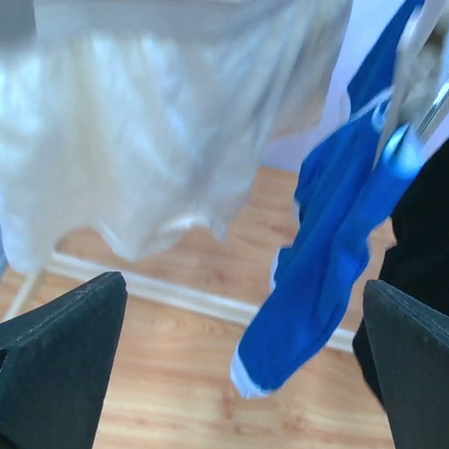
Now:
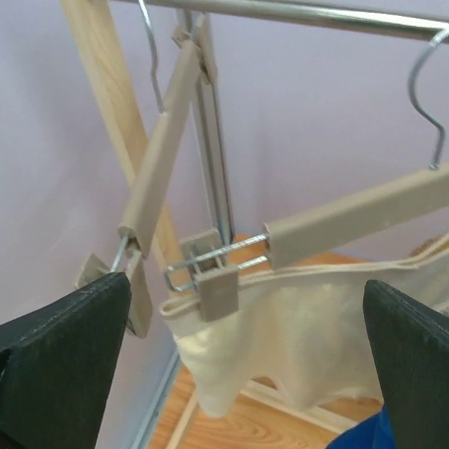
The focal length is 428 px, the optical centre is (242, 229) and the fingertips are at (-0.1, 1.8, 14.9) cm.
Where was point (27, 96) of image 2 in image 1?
out of view
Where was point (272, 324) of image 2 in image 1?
[87, 106]
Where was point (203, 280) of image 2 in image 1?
out of view
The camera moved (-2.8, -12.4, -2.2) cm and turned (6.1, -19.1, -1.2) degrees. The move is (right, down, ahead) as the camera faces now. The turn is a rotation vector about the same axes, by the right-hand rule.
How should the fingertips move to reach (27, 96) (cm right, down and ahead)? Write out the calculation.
Match in image 1: out of view, so can't triangulate
Estimated depth ~ 31.0 cm
Right of the camera ~ -15.8 cm
Down from the camera ~ -9.8 cm
From the fingertips = (right, down, depth) - fingertips = (-15.8, -9.8, 31.0) - (-0.1, 1.8, 14.9) = (-15.7, -11.6, 16.1) cm
If I closed now, would that point be between the fingertips? no
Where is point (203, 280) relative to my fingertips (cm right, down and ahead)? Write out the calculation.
Match in image 1: out of view, so can't triangulate
Estimated depth ~ 22.3 cm
Right of the camera = (x - centre x) * depth / focal length = (203 - 242) * 22.3 / 428 = -2.0 cm
Down from the camera = (y - centre y) * depth / focal length = (280 - 229) * 22.3 / 428 = 2.7 cm
From the fingertips = (right, down, depth) - fingertips = (-2.0, 2.7, 22.3) - (-0.1, 1.8, 14.9) = (-1.9, 0.9, 7.4) cm
If I closed now, would that point be between the fingertips? no
